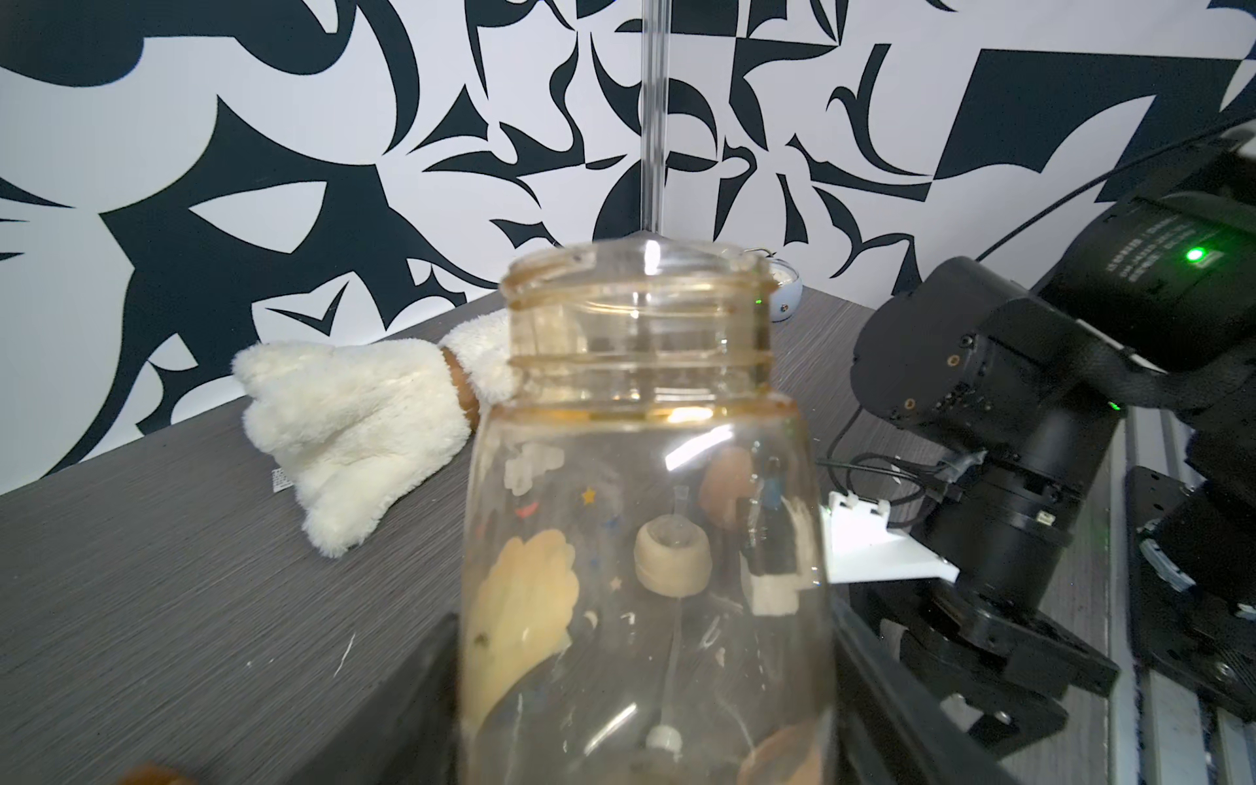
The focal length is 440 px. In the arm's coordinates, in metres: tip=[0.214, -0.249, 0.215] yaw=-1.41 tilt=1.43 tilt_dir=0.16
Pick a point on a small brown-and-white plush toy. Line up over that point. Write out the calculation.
Small brown-and-white plush toy: pixel (360, 418)
Where the gripper would land: below the image
Offset right in the image ≈ -0.203 m
Offset up in the image ≈ 0.198 m
Image right, in the arm's axes = (cos(yaw), sin(yaw)) = (cos(-1.41), sin(-1.41)) = (0.160, -0.987)
Image up, in the arm's axes = (-sin(yaw), cos(yaw)) = (0.987, 0.160)
Move = offset right · image right + offset up · image up = -0.203 · (0.160, -0.987) + 0.198 · (0.987, 0.160) = (0.163, 0.232) m
Target = tip + move = (0.214, -0.249) + (0.163, 0.232) = (0.377, -0.017) m
Distance to move = √(0.163² + 0.232²) = 0.284 m
Lined up before moving (within 0.02 m)? 0.284 ≥ 0.02, so no
